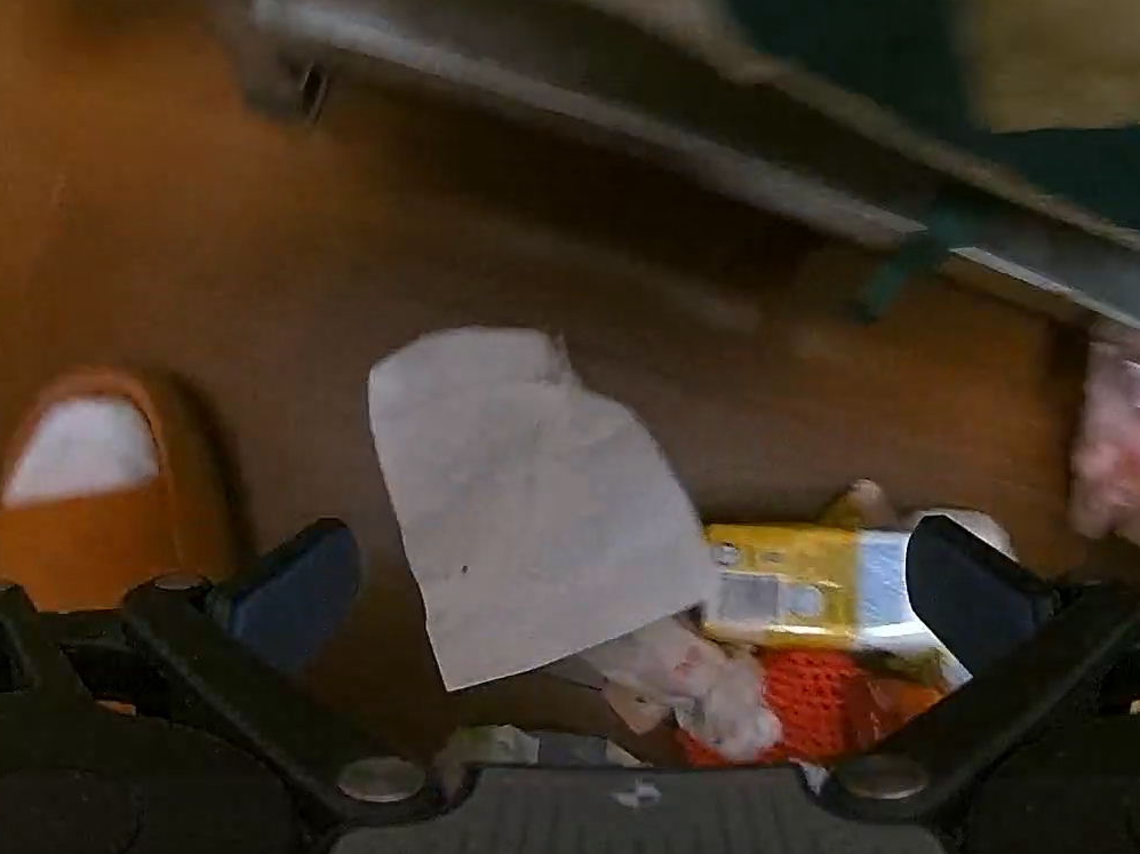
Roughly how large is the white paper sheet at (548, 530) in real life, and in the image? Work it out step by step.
Actual span ≈ 14.3 cm
Opposite edges: (482, 327), (587, 650)
Span in the image = √((587 − 482)² + (650 − 327)²) = 340 px
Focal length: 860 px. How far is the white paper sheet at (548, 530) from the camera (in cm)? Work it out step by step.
Depth = focal length × actual span / span in the image = 860 × 14.3 / 340 = 36.2 cm
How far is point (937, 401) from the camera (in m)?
0.392
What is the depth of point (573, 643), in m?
0.330
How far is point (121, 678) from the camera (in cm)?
8.0
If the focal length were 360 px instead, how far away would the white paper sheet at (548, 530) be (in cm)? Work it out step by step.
Depth = focal length × actual span / span in the image = 360 × 14.3 / 340 = 15.1 cm
